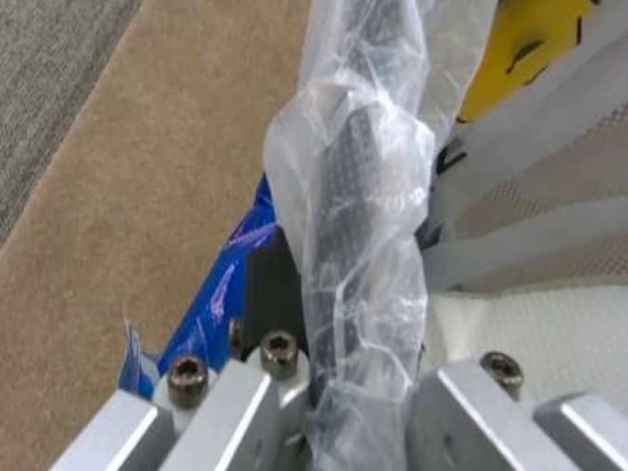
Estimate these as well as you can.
Checking: how far is pixel (49, 270) from my camera right now? Answer in a sentence.

The camera sees pixel (49, 270) at a depth of 415 millimetres.

Could you estimate how far pixel (549, 250) is from the camera? Answer in a sentence.

The camera is separated from pixel (549, 250) by 232 millimetres.

Guess how far pixel (602, 175) is from the lens. Answer in a sentence.

The camera is separated from pixel (602, 175) by 208 millimetres.

How far is pixel (581, 228) from where the picture was taken? Answer in a sentence.

The distance between the camera and pixel (581, 228) comes out to 220 millimetres.

